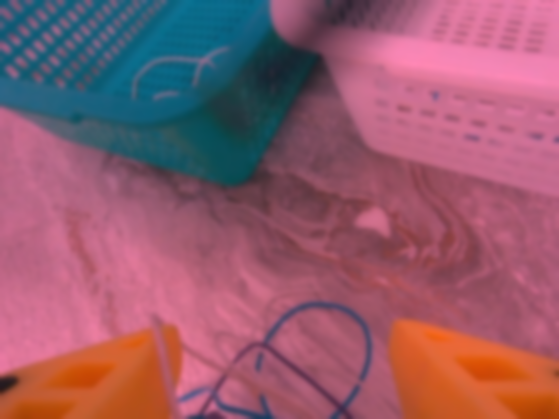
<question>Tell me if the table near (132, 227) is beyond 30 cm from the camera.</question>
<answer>no</answer>
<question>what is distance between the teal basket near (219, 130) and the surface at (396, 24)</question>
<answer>16.0 cm</answer>
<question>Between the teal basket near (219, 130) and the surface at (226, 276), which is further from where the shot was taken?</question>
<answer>the surface at (226, 276)</answer>
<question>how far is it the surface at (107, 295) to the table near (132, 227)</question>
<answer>4.9 cm</answer>
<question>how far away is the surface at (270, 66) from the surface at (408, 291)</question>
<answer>14.3 cm</answer>
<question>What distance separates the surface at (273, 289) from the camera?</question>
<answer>19.4 cm</answer>
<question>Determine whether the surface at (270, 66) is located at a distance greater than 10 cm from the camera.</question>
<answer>yes</answer>
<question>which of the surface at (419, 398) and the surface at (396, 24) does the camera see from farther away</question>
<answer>the surface at (396, 24)</answer>
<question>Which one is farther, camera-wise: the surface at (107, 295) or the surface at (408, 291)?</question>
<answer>the surface at (107, 295)</answer>
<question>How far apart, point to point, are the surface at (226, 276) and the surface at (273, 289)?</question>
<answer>3.0 cm</answer>
